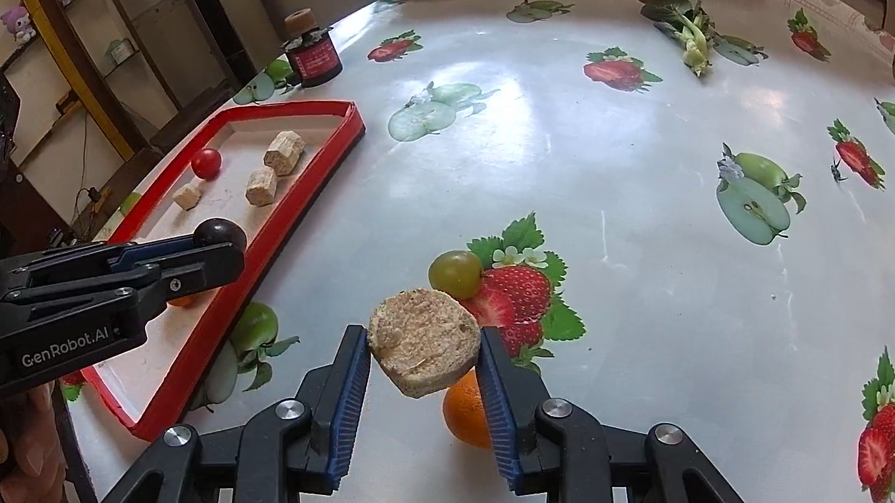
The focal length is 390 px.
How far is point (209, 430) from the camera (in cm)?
18.2
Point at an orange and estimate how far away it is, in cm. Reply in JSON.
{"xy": [468, 412], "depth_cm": 13.8}
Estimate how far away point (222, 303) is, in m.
0.209
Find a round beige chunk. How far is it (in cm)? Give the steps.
Location: (424, 349)
Edges: (384, 372), (462, 305)
Apparent size = √((462 - 384)² + (372 - 305)²) = 103 px
Actual size ≈ 3.1 cm
Depth = focal length · actual size / apparent size = 390 · 3.1 / 103 = 11.7 cm
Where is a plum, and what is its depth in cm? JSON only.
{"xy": [221, 234], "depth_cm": 16.9}
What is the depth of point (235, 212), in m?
0.300
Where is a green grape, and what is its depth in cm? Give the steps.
Location: (455, 273)
Edges: (433, 260), (481, 284)
Apparent size = √((481 - 433)² + (284 - 260)²) = 54 px
Actual size ≈ 2.7 cm
Depth = focal length · actual size / apparent size = 390 · 2.7 / 54 = 19.5 cm
